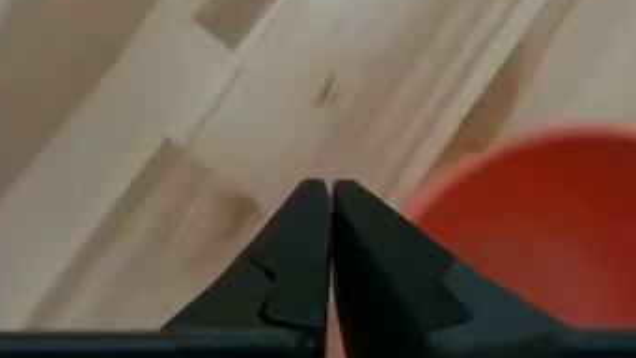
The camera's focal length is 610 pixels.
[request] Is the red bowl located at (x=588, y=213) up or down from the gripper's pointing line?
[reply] Down
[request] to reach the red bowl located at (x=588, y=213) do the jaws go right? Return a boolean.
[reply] True
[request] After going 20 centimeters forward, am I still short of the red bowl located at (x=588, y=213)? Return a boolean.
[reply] False
